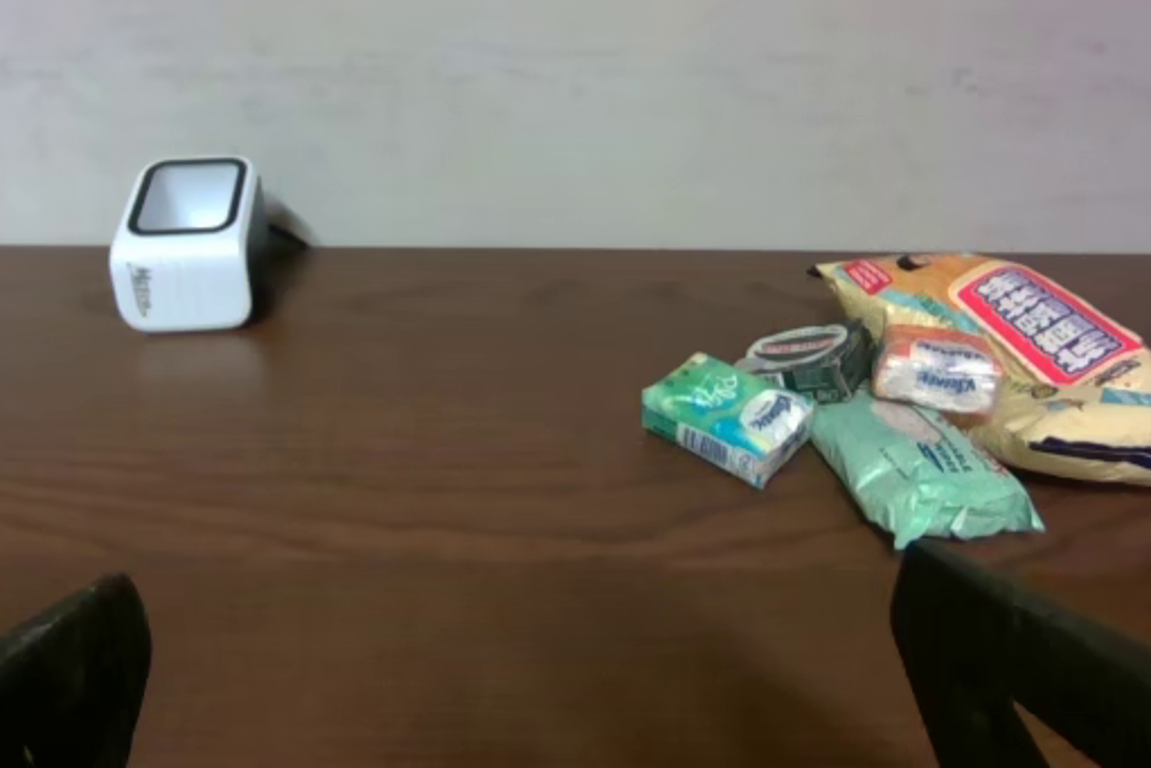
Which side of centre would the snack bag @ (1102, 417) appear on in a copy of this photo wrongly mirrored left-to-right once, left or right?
left
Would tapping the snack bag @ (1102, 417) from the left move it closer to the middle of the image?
no
